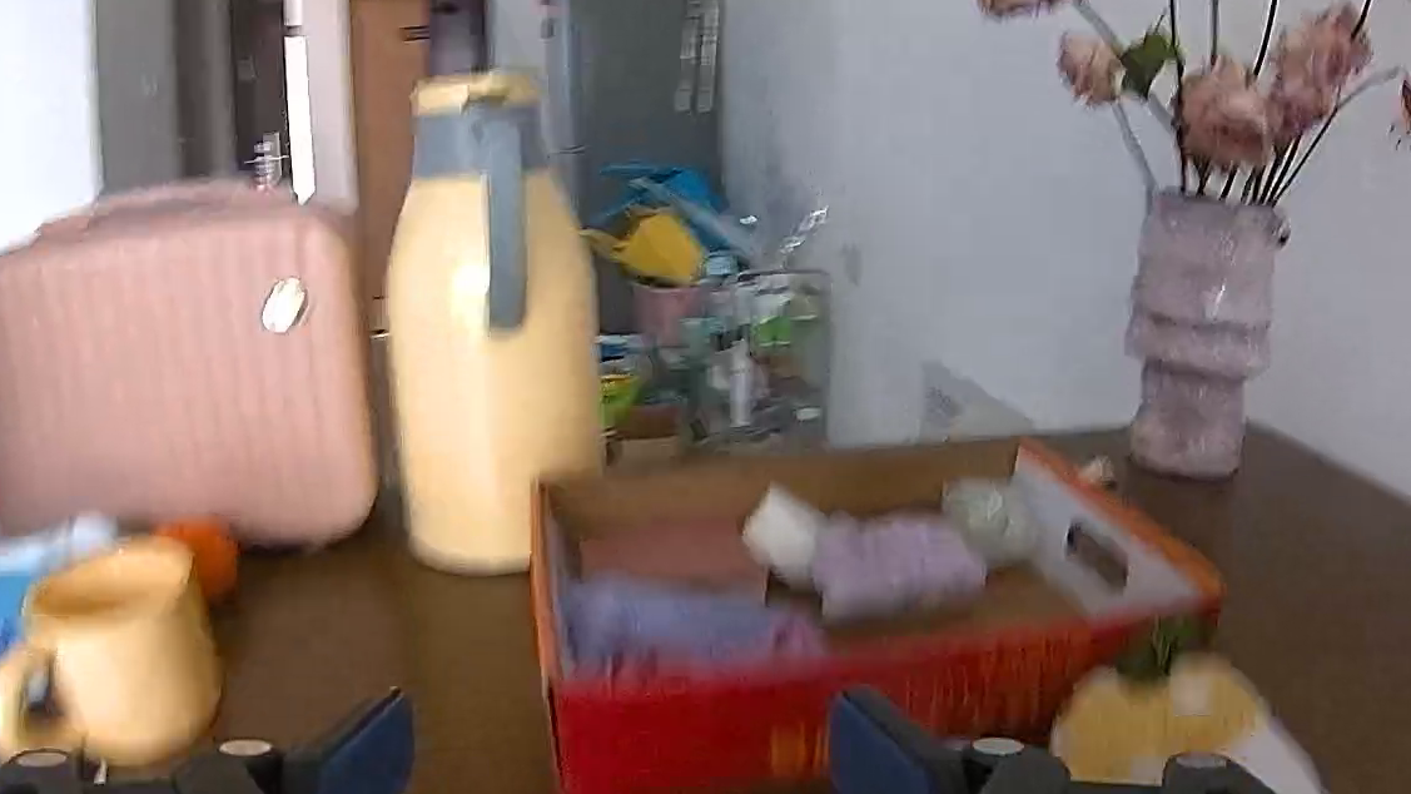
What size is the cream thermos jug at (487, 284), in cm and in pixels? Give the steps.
Physical size ~ 31.4 cm
Endpoints: (471, 76), (511, 569)
Apparent size = sqrt((511 - 471)**2 + (569 - 76)**2) = 495 px
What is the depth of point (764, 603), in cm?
52.1
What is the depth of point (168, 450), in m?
0.588
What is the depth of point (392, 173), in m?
4.875
